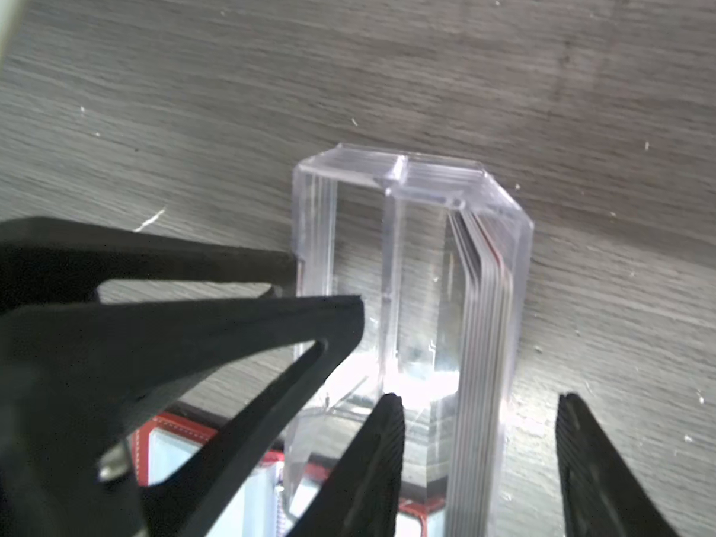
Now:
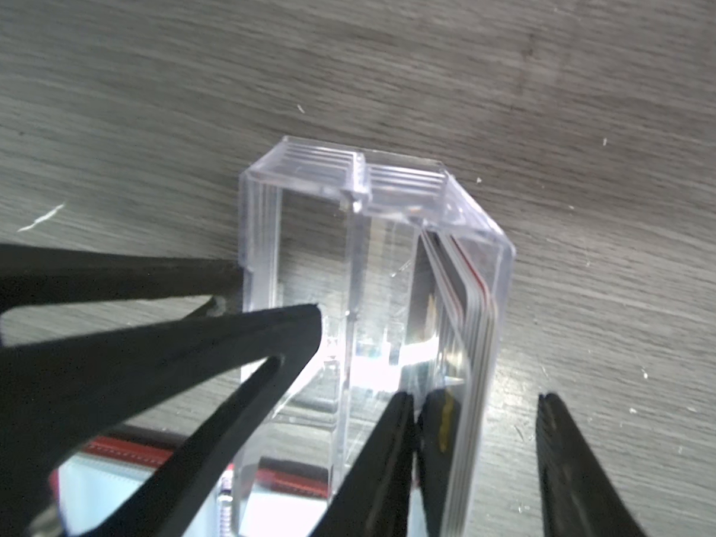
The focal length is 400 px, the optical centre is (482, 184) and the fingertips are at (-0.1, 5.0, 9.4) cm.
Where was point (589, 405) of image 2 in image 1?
[638, 428]
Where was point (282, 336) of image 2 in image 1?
[326, 322]
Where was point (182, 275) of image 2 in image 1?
[245, 262]
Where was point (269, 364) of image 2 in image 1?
[315, 348]
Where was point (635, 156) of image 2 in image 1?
[680, 160]
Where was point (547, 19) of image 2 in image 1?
[583, 26]
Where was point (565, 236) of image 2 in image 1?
[607, 244]
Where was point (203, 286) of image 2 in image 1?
[262, 274]
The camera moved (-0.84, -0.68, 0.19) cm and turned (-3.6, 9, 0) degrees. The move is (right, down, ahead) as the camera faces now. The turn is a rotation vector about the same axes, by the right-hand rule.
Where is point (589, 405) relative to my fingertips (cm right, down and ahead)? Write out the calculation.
In image 1: (638, 428)
Lens distortion: small
With the camera's turn undone = (638, 428) rotated by (3.6, -9, 0) degrees = (565, 385)
Shift in x = 565 - 589 = -24 px
Pixels from centre = 565 - 482 = 83 px
Depth = (focal length * move right - pixels from centre * move ahead) / shift = (400 * (-0.84) - 83 * 0.19) / (-24) = (-336 - 15.77) / (-24) = -351.77 / (-24) = 14.7 cm
Right of the camera: about 4.0 cm
Down from the camera: about 7.6 cm
Offset = (right, down, depth) - fingertips = (4.0, 7.6, 14.7) - (-0.1, 5.0, 9.4) = (4.1, 2.6, 5.3) cm
Would the fingertips close on that exact spot? no
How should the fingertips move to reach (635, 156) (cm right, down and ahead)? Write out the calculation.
In image 1: (680, 160)
Lens distortion: small
With the camera's turn undone = (680, 160) rotated by (3.6, -9, 0) degrees = (608, 137)
Shift in x = 608 - 635 = -27 px
Pixels from centre = 608 - 482 = 126 px
Depth = (focal length * move right - pixels from centre * move ahead) / shift = (400 * (-0.84) - 126 * 0.19) / (-27) = (-336 - 23.94) / (-27) = -359.94 / (-27) = 13.3 cm
Right of the camera = (x - centre x) * depth / focal length = (635 - 482) * 13.3 / 400 = 5.1 cm
Down from the camera = (y - centre y) * depth / focal length = (156 - 184) * 13.3 / 400 = -0.9 cm
Offset = (right, down, depth) - fingertips = (5.1, -0.9, 13.3) - (-0.1, 5.0, 9.4) = (5.2, -5.9, 3.9) cm
Would the fingertips close on that exact spot? no
